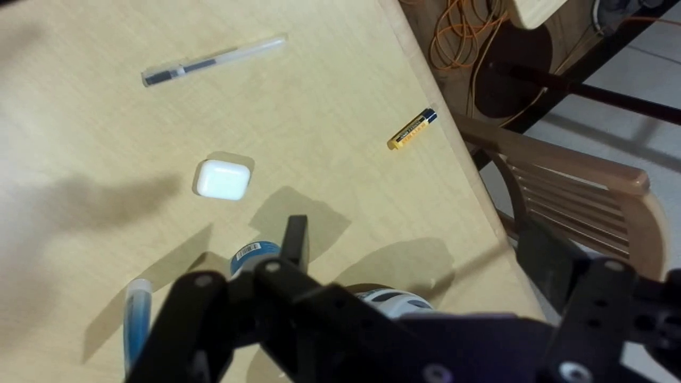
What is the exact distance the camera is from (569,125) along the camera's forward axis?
1.614 meters

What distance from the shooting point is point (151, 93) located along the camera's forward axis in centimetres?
38.0

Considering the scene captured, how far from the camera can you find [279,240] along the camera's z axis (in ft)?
1.695

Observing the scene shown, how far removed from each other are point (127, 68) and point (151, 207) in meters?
0.149

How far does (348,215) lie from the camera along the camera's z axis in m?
0.543

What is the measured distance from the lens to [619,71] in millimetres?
1640

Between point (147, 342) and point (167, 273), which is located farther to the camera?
point (167, 273)

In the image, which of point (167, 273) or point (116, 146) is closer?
point (116, 146)

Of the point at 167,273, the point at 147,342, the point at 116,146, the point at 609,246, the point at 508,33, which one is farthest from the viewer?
the point at 508,33

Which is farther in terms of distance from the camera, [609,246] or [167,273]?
[609,246]

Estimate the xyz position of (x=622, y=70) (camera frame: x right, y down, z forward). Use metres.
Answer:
(1.164, -0.510, 1.631)

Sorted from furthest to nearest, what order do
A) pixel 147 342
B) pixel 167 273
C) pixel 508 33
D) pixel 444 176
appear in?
pixel 508 33 > pixel 444 176 > pixel 167 273 > pixel 147 342

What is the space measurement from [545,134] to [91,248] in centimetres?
169.1

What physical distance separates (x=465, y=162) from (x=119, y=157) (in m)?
0.450

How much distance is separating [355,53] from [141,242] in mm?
323

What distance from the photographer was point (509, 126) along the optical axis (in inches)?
68.55

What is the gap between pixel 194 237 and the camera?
1.531ft

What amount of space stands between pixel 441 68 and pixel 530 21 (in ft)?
3.457

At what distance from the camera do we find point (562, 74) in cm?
174.7

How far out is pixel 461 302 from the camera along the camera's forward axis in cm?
74.2

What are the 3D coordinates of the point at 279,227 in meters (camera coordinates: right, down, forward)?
(-0.083, 0.045, 0.507)

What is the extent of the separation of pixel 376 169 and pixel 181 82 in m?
0.261

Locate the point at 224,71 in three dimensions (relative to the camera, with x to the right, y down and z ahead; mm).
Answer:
(-120, -123, 396)
